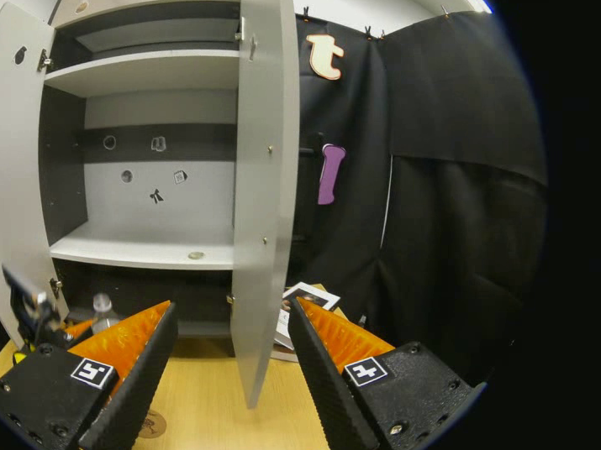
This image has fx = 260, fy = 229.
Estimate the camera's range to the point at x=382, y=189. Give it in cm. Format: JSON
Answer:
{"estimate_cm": 114.2}
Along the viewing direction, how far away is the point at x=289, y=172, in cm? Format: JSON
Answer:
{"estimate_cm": 20.8}
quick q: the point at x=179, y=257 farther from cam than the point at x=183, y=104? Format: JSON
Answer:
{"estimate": false}
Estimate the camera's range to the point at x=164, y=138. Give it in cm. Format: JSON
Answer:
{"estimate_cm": 55.3}
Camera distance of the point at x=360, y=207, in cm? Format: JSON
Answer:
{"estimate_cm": 114.4}
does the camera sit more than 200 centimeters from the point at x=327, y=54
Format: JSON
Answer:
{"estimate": false}
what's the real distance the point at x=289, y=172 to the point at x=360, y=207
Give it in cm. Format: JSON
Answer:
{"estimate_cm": 98.0}
